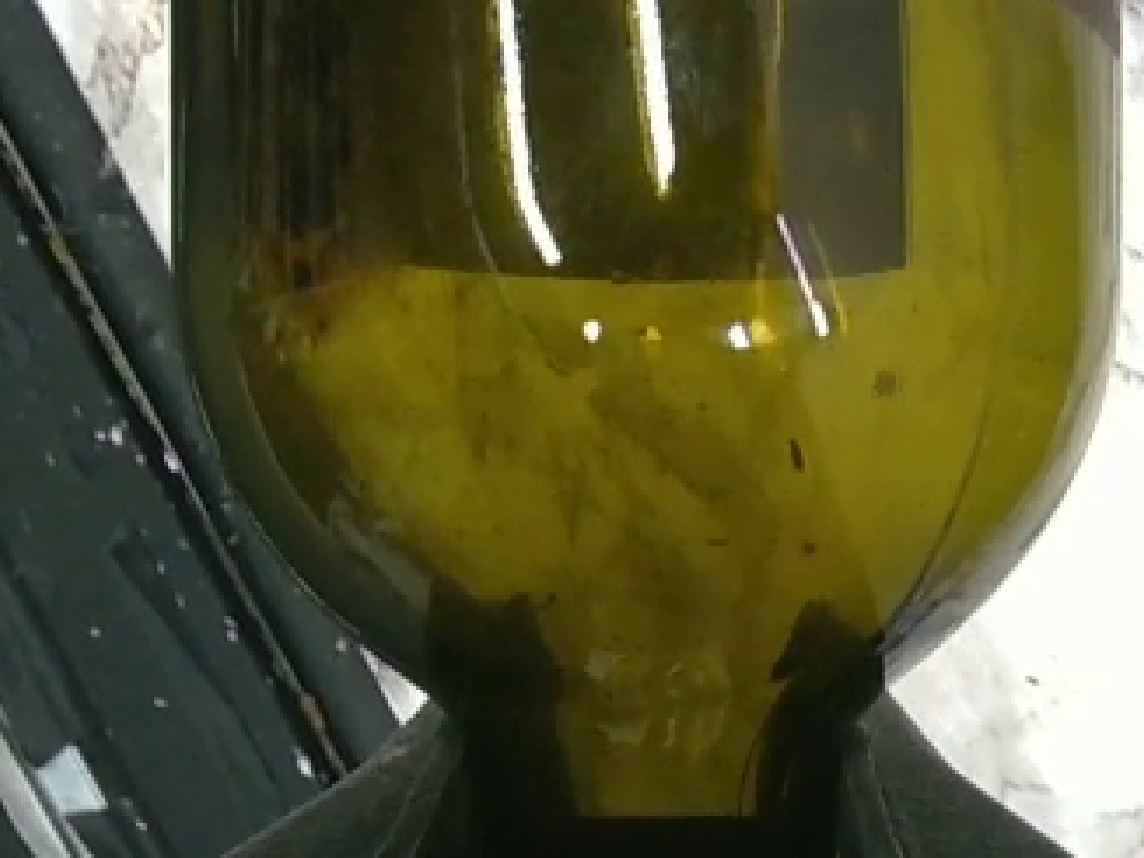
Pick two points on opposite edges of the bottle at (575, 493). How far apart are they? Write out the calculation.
True size ≈ 5.9 cm
Edges: (246, 493), (1058, 493)
Size in pixels = 1058 − 246 = 812 px
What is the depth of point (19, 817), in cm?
32.1
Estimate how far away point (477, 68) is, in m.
0.079
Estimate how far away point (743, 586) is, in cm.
9.3
